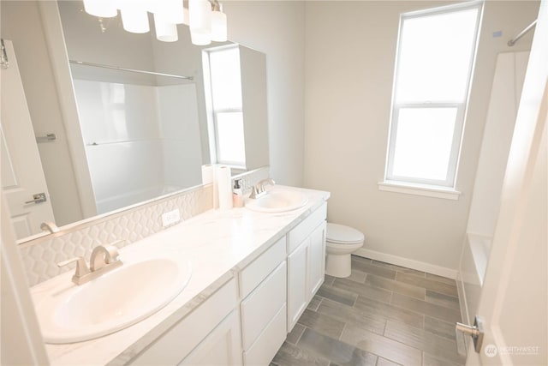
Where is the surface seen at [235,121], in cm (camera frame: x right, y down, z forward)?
(-30, -47, 202)

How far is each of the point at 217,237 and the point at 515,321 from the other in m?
1.14

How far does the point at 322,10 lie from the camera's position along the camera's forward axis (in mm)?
2545

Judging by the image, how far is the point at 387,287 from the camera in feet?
7.79

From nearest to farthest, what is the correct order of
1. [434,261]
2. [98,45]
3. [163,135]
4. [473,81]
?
[98,45], [163,135], [473,81], [434,261]

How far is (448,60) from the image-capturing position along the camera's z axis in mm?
2215

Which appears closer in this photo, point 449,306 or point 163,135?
point 163,135

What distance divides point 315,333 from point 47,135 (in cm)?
192

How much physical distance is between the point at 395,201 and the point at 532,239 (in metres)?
2.24

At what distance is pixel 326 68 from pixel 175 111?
1739 millimetres

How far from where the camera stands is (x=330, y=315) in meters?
2.04

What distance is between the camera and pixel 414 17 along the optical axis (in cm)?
228

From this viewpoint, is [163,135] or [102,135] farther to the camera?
[163,135]

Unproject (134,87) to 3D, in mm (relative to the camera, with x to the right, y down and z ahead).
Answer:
(-693, -477, 1314)

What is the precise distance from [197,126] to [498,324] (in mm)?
1656

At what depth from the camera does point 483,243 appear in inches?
84.4

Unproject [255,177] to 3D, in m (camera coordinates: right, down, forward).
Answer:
(-0.16, -0.04, 2.24)

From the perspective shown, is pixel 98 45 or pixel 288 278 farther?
pixel 288 278

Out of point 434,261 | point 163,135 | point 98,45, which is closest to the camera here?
point 98,45

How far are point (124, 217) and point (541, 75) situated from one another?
151 cm

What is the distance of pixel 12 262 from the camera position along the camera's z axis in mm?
343

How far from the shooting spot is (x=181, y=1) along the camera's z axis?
1.26m

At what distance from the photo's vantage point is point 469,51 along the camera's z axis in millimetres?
2123
